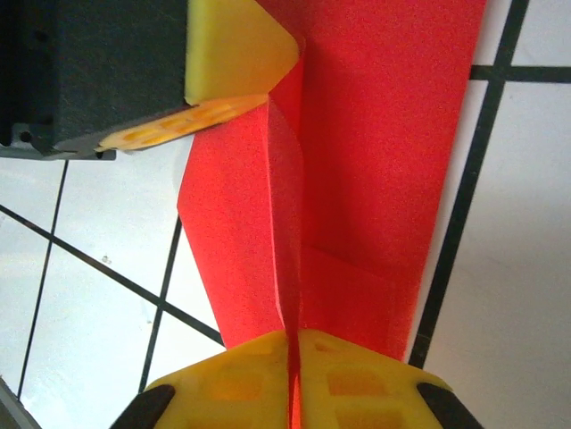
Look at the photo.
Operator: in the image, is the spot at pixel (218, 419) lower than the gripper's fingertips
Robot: yes
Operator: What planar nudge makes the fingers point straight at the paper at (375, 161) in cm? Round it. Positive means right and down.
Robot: [2, -4]
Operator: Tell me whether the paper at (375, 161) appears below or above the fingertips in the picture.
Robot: above
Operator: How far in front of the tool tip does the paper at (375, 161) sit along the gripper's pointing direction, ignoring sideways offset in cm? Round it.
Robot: 3
